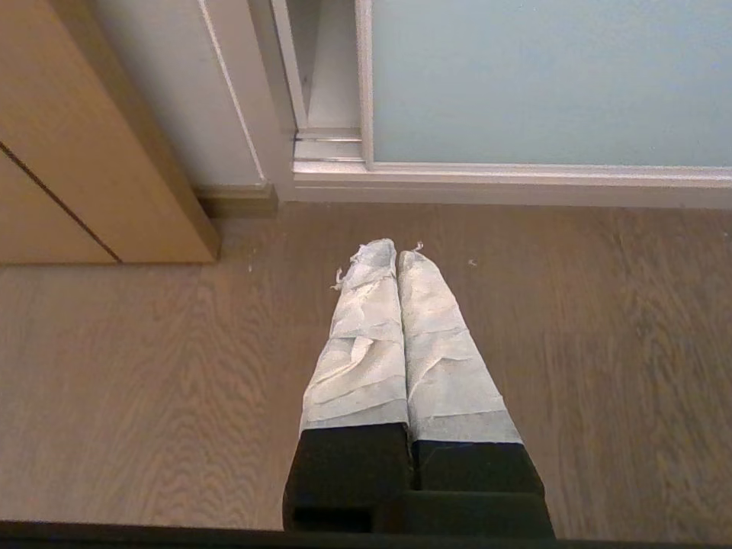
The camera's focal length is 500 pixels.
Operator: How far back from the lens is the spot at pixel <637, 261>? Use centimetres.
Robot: 82.4 cm.
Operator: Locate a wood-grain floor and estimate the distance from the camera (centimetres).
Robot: <85, 396>, 73.0 cm
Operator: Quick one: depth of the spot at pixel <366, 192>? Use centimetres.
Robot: 85.6 cm.
